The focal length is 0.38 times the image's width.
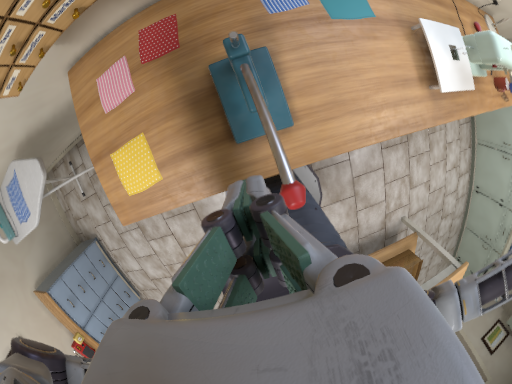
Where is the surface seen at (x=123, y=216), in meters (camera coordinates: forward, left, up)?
(0.596, 0.485, -0.090)

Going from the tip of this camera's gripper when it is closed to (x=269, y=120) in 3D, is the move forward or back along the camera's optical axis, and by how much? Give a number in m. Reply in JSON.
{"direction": "forward", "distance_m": 0.124}

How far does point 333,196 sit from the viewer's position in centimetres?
142.4

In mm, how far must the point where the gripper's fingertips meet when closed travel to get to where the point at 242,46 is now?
333

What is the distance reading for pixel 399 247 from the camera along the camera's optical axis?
4.355ft

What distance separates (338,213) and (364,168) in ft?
1.37

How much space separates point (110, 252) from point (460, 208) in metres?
4.28

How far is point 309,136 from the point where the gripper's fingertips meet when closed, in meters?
0.44

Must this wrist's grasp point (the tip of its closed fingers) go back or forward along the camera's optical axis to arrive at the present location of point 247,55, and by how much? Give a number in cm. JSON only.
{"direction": "forward", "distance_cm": 18.0}

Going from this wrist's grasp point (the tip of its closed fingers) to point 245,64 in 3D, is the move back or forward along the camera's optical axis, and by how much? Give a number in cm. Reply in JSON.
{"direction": "forward", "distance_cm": 16.9}

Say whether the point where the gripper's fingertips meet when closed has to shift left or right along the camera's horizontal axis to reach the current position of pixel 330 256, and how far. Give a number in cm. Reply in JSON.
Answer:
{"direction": "right", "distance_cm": 2.0}

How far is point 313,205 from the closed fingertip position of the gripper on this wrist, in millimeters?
463

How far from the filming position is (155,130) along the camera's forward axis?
1.622ft

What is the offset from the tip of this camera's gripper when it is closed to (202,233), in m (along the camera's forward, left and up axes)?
(1.401, 0.438, -0.321)

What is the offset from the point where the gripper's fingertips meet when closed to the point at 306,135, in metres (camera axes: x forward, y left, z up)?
(0.381, -0.139, 0.174)

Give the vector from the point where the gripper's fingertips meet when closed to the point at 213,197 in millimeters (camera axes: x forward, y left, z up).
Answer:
(1287, 314, -22)

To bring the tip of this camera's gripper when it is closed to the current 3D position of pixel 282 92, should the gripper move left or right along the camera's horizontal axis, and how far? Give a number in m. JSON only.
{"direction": "right", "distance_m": 0.066}

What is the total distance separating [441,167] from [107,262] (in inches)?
141.52

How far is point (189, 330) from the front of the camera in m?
0.03

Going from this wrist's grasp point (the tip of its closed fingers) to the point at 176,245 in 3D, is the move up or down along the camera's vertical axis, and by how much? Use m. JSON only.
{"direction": "down", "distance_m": 0.453}
